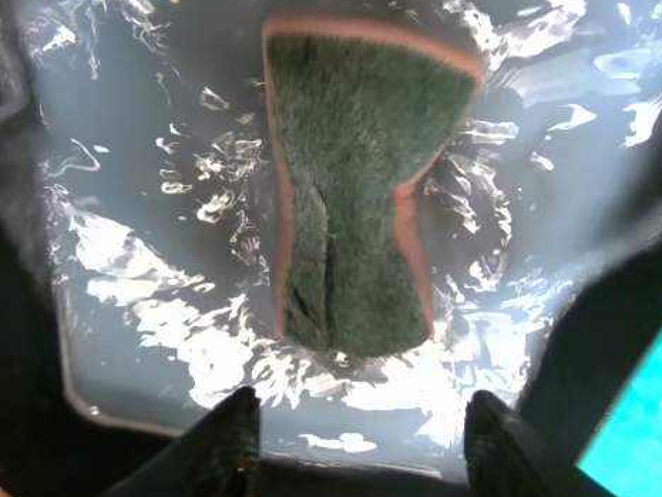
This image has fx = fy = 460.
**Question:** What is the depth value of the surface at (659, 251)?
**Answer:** 12.4 centimetres

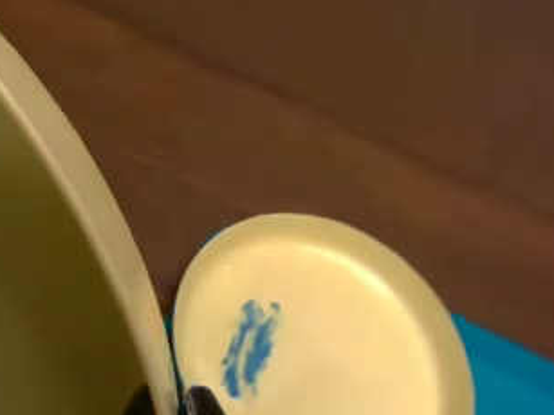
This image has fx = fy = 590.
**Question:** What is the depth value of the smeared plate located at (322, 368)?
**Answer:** 36.9 centimetres

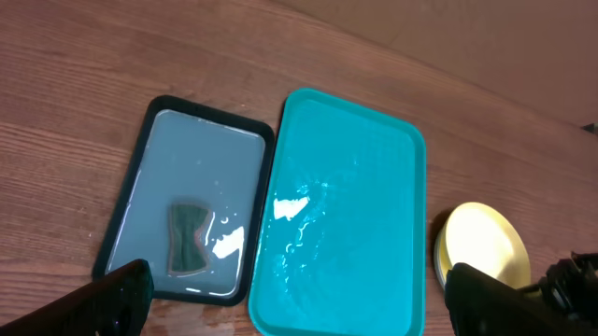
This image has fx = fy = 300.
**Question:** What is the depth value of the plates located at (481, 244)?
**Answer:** 60.0 centimetres

